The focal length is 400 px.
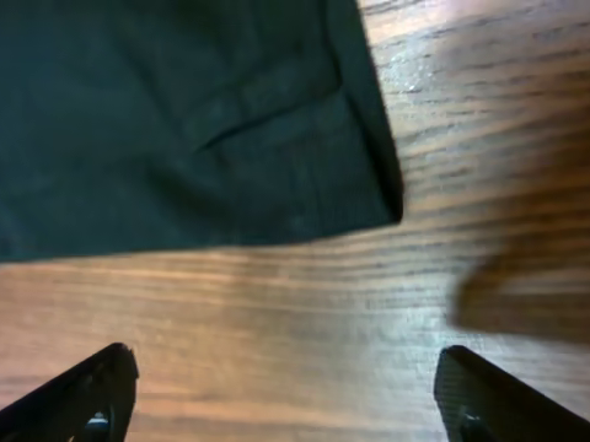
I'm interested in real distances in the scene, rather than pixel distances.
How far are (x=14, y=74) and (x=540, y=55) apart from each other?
16.5 cm

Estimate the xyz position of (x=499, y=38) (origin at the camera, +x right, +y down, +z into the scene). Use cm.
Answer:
(4.1, -3.7, 8.0)

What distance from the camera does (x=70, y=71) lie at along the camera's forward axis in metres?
0.130

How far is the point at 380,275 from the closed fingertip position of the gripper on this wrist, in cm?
3.6

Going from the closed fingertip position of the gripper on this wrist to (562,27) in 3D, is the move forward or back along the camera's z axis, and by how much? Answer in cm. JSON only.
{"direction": "back", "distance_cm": 1.9}

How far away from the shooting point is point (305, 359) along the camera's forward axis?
133mm

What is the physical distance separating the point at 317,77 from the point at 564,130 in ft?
0.179

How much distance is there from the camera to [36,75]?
0.138 meters

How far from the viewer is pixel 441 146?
0.092m

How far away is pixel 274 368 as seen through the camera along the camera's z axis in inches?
5.53

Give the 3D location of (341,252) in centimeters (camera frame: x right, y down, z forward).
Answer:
(1.3, 0.9, 11.3)

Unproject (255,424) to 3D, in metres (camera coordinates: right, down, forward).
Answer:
(-0.016, 0.080, 0.156)

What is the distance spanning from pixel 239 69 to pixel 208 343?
9.9 cm

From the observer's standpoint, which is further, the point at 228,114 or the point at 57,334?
the point at 57,334

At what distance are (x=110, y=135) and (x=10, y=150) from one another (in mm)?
60

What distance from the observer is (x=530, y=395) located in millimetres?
67

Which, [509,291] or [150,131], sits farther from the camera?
[150,131]

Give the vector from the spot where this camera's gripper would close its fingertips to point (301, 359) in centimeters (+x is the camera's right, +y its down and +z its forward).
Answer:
(0.5, 1.2, 3.9)

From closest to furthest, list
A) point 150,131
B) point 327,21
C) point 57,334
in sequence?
point 327,21
point 150,131
point 57,334

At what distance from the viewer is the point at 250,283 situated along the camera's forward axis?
0.430ft

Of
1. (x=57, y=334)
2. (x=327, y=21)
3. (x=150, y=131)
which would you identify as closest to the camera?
(x=327, y=21)

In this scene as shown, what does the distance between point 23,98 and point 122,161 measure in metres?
0.049

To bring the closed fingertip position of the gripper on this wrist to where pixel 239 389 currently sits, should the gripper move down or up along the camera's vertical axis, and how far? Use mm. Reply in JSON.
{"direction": "down", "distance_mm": 30}

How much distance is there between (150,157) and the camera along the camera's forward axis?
13.0 cm

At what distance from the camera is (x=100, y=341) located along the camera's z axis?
0.599 ft

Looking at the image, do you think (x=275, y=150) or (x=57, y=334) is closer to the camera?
(x=275, y=150)

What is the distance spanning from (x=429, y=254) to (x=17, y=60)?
154 millimetres
